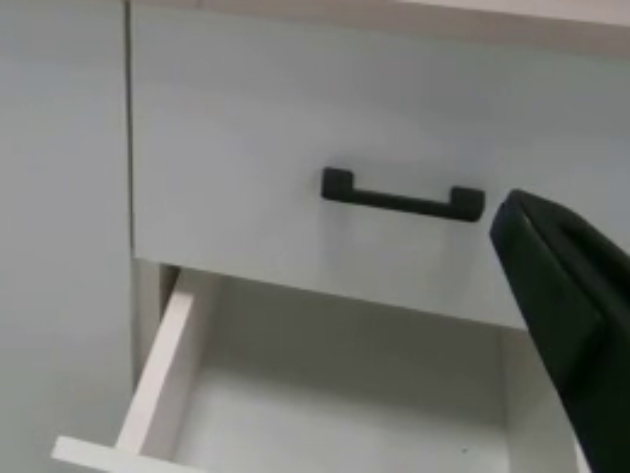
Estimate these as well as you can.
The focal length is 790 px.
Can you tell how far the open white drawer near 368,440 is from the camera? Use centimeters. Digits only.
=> 69.4
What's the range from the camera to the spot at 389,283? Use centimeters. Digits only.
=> 57.4
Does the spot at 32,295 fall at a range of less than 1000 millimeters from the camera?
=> Yes
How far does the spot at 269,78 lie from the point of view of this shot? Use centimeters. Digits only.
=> 48.6
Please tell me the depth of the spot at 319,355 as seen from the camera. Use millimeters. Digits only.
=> 751
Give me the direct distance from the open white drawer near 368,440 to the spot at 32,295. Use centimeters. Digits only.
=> 31.2
